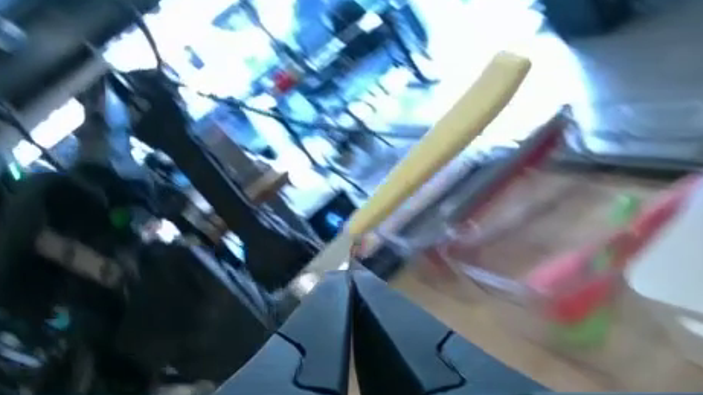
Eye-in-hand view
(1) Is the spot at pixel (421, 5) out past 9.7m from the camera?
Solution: No.
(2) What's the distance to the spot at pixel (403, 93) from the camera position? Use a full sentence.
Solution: Seen from the camera, the spot at pixel (403, 93) lies at a depth of 4.5m.
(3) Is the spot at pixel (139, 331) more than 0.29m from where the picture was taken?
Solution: No.
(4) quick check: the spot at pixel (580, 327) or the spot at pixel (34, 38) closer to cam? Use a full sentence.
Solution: Of the spot at pixel (580, 327) and the spot at pixel (34, 38), the one in front from the camera's view is the spot at pixel (580, 327).
